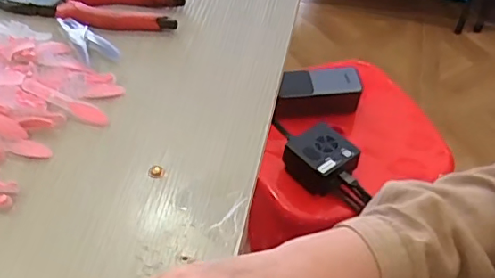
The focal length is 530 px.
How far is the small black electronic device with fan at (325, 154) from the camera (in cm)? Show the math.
Opposite edges: (287, 137), (341, 182)
Actual size: about 9.3 cm
Apparent size = sqrt((341 - 287)^2 + (182 - 137)^2) = 70 px
Distance = focal length * actual size / apparent size = 530 * 9.3 / 70 = 70.4 cm
